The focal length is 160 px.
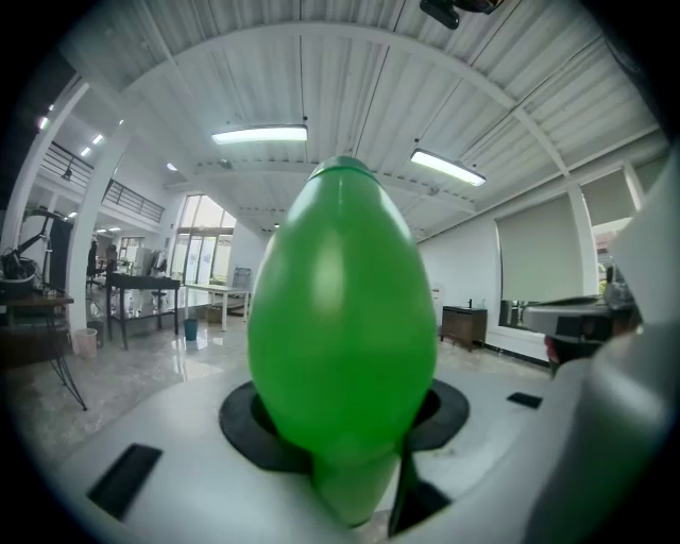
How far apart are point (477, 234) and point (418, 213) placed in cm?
151.0

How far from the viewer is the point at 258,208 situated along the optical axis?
4.14 meters

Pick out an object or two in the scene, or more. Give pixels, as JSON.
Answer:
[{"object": "bottle", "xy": [343, 341]}]

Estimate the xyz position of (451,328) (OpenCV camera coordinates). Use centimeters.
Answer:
(234.9, 121.1, 296.9)

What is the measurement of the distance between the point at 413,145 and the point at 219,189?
4.06 m

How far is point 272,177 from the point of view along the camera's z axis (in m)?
2.77

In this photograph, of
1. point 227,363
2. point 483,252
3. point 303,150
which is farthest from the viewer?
point 483,252

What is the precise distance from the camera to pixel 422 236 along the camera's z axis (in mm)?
4679

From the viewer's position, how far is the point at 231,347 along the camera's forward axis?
2000 millimetres

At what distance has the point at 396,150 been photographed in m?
1.92

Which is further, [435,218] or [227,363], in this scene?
[435,218]

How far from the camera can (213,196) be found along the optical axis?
9.490 feet

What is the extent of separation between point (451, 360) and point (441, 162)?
2.94 m

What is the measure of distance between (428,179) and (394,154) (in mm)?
855

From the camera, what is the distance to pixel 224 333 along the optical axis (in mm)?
2509

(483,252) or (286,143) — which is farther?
(483,252)

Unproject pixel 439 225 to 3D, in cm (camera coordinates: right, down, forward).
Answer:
(269.8, -130.7, 396.0)

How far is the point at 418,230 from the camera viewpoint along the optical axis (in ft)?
15.33
